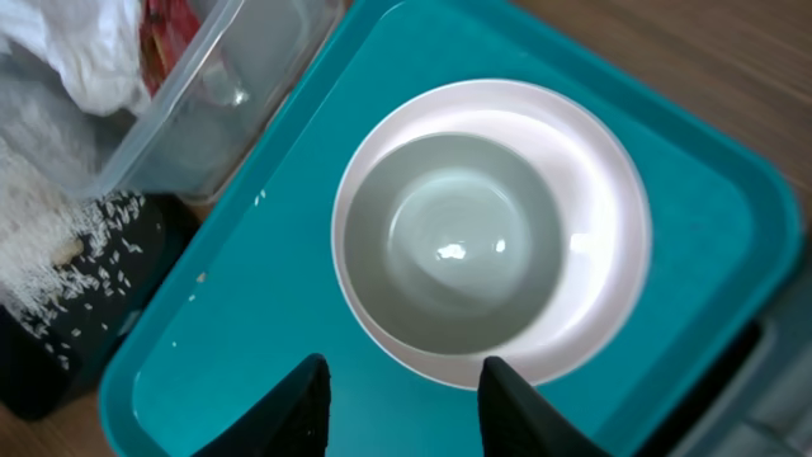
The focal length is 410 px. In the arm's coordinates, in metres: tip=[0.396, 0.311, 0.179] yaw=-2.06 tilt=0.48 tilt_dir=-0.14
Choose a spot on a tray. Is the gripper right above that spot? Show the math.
Tray: at (254, 331)
Going straight down, the gripper lands at: (450, 287)
Offset right in the picture ~ -0.141 m
Offset up in the picture ~ -0.037 m
Picture right, in the arm's axes = (cos(yaw), sin(yaw)) = (cos(-2.06), sin(-2.06)) = (-0.470, -0.883)
Picture up, in the arm's axes = (-sin(yaw), cos(yaw)) = (0.883, -0.470)
Move = offset right * picture right + offset up * picture up = -0.141 * (-0.470, -0.883) + (-0.037) * (0.883, -0.470) = (0.034, 0.142) m
Goal = tip + move = (0.396, 0.311) + (0.034, 0.142) = (0.430, 0.453) m
Length of the move = sqrt(0.034**2 + 0.142**2) = 0.146 m
Lined up (within 0.02 m)? 0.146 >= 0.02, so no
